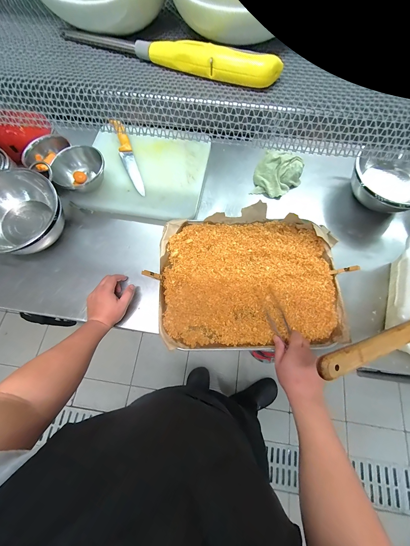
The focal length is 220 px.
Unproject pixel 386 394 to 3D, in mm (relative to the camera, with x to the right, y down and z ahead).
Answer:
(1103, 736, 1342)

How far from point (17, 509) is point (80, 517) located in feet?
0.146

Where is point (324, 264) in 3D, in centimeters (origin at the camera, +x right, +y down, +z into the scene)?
(33.3, -2.4, 61.6)

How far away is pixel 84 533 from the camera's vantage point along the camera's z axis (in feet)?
0.500

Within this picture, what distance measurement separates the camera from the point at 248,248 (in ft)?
2.105

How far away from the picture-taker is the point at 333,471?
33.5cm

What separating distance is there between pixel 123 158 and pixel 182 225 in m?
0.328

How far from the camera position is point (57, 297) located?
0.625 meters

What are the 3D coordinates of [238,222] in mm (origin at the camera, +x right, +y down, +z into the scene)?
(100, -154, 667)

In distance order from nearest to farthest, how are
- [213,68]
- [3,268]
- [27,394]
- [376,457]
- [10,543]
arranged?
[10,543] < [213,68] < [27,394] < [3,268] < [376,457]

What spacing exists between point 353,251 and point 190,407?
2.259 ft

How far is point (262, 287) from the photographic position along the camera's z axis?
23.62 inches

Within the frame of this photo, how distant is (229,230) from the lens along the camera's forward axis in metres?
0.660

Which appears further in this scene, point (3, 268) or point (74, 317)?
point (3, 268)

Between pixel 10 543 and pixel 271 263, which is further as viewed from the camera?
pixel 271 263

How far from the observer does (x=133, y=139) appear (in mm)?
757

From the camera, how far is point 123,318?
0.599 meters

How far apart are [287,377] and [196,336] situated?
0.225 m

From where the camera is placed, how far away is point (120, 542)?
0.152 meters

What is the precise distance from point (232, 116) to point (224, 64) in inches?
1.84

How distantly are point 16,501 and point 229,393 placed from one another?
4.424 feet

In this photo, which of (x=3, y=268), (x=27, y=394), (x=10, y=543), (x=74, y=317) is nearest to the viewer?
(x=10, y=543)

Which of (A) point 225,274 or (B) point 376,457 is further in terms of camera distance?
(B) point 376,457
